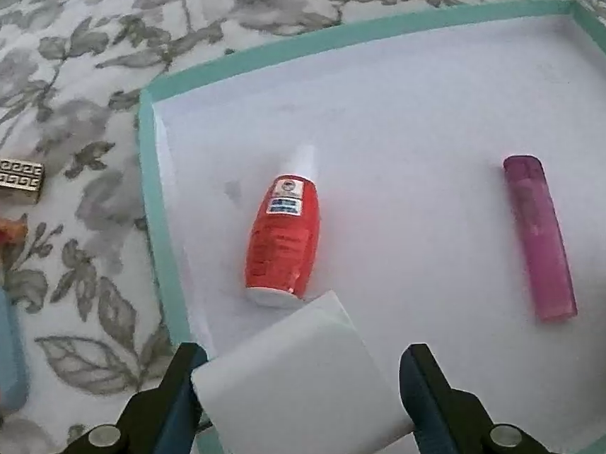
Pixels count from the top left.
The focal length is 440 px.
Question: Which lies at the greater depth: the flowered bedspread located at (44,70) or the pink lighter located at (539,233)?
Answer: flowered bedspread

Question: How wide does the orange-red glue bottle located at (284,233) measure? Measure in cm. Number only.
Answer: 2.7

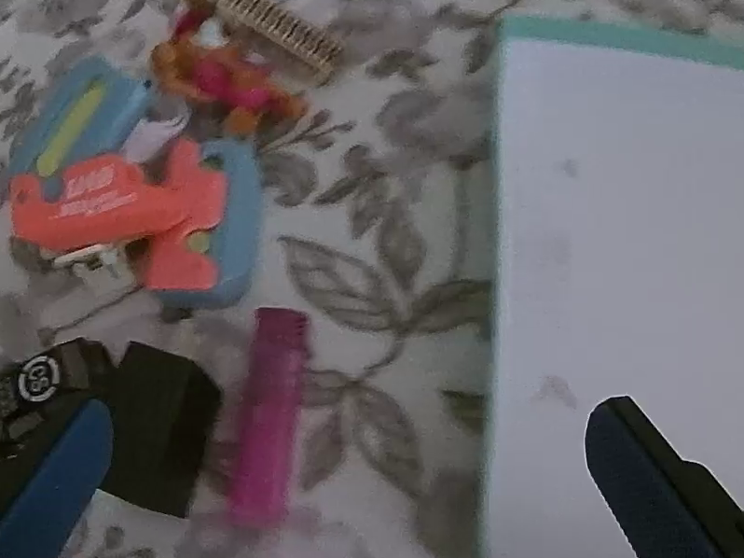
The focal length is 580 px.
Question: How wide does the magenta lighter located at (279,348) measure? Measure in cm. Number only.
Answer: 2.0

